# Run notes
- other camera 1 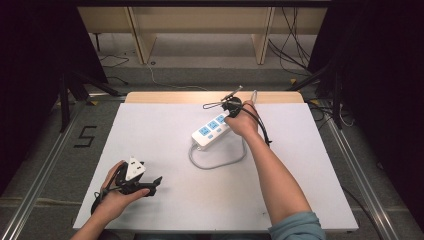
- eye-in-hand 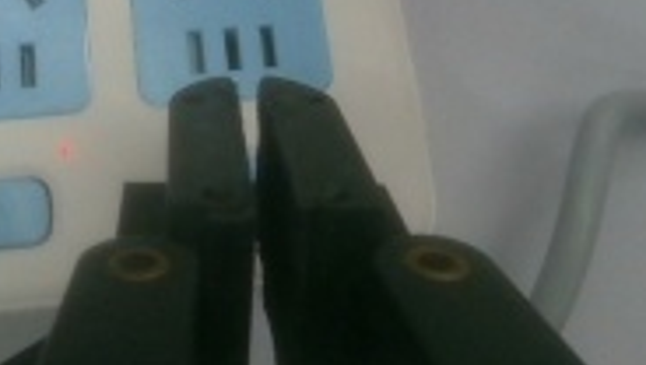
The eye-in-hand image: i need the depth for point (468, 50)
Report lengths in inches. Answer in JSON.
{"value_in": 7.0}
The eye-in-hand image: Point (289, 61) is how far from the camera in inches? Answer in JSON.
{"value_in": 5.3}
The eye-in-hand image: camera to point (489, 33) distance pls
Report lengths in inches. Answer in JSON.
{"value_in": 7.0}
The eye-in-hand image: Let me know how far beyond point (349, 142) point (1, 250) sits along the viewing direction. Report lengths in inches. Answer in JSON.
{"value_in": 1.3}
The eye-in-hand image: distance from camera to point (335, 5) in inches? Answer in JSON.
{"value_in": 5.5}
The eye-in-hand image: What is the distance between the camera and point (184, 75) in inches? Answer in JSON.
{"value_in": 5.1}
